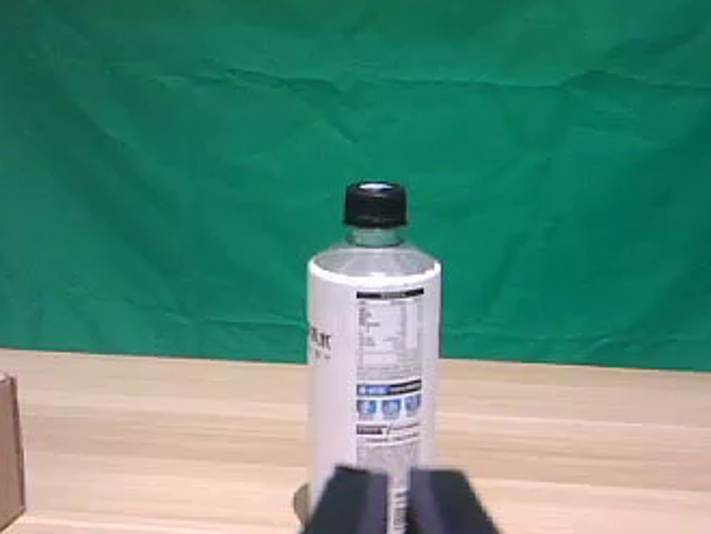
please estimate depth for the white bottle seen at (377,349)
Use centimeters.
Maybe 50.2 cm.
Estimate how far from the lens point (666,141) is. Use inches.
Approximately 39.6 in.
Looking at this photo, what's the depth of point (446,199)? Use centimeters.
Estimated at 104.9 cm.
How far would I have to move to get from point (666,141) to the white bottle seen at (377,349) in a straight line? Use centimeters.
I'd say 59.9 cm.
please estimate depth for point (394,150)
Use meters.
The camera is 1.043 m from point (394,150).
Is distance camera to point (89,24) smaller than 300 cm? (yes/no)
Yes
